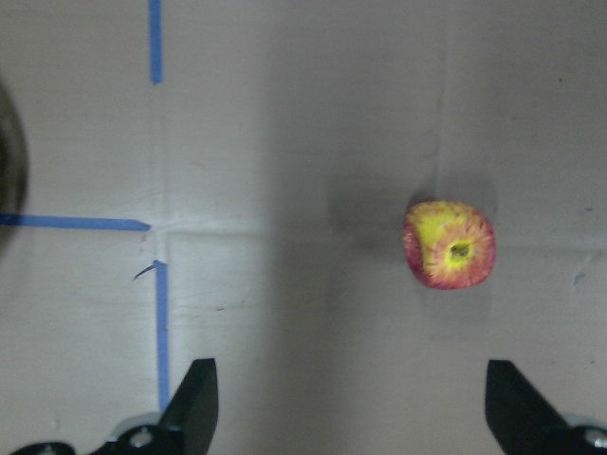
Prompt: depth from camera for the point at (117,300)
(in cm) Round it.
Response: Around 38 centimeters

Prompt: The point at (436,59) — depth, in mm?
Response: Around 349 millimeters

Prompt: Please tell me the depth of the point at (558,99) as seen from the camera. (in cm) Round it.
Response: Around 36 centimeters

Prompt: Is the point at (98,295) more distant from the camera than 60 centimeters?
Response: No

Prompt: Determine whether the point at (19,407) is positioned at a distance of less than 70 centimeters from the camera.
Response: Yes

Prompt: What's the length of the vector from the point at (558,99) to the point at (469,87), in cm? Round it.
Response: Around 7 centimeters

